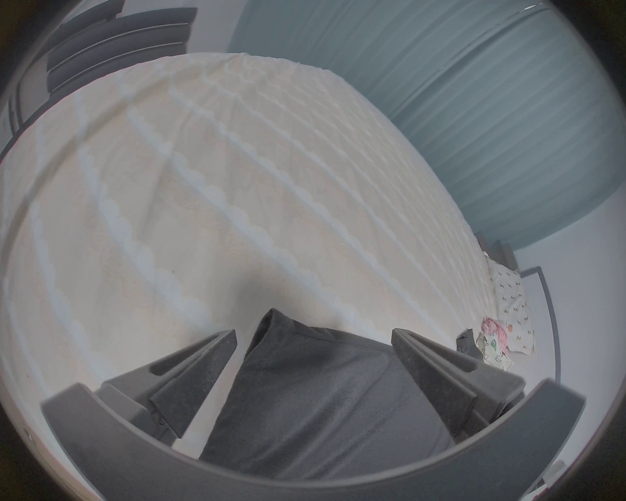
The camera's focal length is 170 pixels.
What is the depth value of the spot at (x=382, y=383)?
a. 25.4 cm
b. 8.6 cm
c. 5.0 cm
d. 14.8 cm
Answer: d
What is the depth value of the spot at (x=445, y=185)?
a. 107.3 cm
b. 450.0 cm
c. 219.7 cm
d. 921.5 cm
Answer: a
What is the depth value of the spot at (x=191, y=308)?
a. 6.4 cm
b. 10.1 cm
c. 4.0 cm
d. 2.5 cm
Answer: b
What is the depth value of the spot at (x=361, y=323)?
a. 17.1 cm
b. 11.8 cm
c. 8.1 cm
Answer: a
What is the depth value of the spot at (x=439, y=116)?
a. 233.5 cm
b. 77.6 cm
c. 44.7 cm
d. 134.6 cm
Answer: b
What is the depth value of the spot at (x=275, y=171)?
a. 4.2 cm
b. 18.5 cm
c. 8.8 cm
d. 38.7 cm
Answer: b
